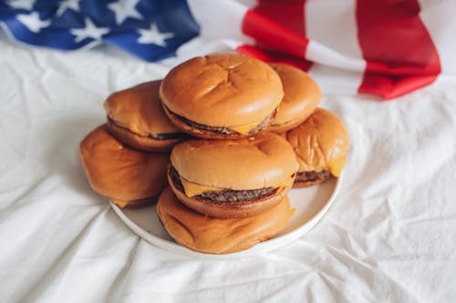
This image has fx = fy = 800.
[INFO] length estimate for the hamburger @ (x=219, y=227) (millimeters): 97
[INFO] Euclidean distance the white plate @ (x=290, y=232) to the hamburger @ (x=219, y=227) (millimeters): 66
